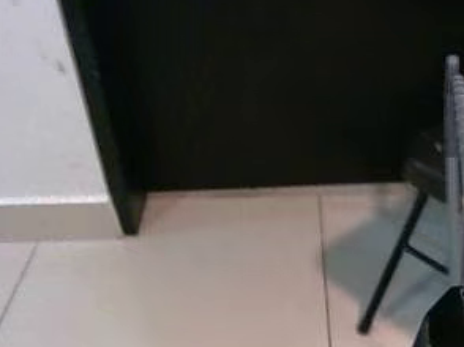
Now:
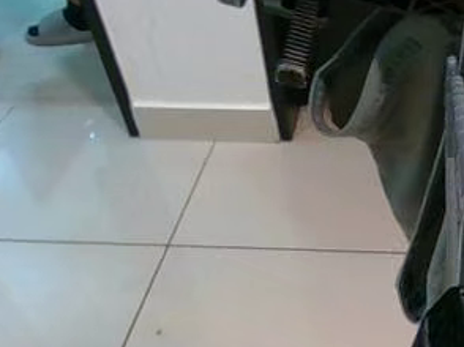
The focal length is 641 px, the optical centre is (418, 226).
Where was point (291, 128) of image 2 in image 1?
[136, 220]
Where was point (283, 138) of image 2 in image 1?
[126, 232]
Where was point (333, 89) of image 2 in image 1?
moved
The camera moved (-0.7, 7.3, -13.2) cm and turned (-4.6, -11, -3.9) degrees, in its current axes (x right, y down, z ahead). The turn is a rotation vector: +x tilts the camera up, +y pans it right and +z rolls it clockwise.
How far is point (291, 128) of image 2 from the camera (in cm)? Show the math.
Match in image 1: (136, 220)
Lens distortion: small
Without the rotation = (136, 220) rotated by (4.6, 11, 3.9) degrees = (275, 156)
Parallax in y = 156 - 128 = 28 px
Pixels from centre = 156 - 226 = -70 px
Depth = (focal length × move down - pixels from centre × move ahead) / parallax = (641 × 7.3 - (-70) × (-13.2)) / 28 = (4679.3 - 924) / 28 = 3755.3 / 28 = 134.1 cm
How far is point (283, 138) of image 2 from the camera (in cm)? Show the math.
Match in image 1: (126, 232)
Lens distortion: small
Without the rotation = (126, 232) rotated by (4.6, 11, 3.9) degrees = (265, 167)
Parallax in y = 167 - 138 = 29 px
Pixels from centre = 167 - 226 = -59 px
Depth = (focal length × move down - pixels from centre × move ahead) / parallax = (641 × 7.3 - (-59) × (-13.2)) / 29 = (4679.3 - 778.8) / 29 = 3900.5 / 29 = 134.5 cm
